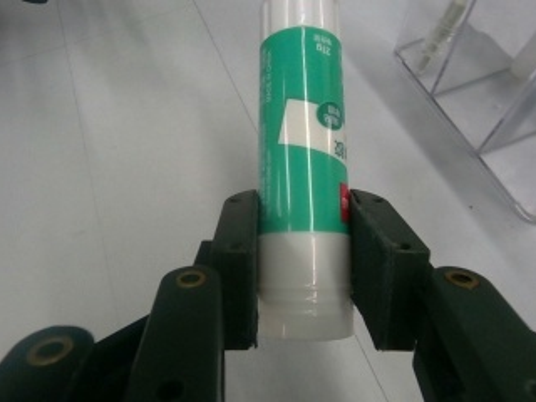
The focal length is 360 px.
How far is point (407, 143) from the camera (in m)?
0.188
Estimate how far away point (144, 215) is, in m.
0.182
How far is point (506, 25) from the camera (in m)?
0.136
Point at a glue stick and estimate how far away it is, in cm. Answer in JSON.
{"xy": [304, 238], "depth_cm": 7.9}
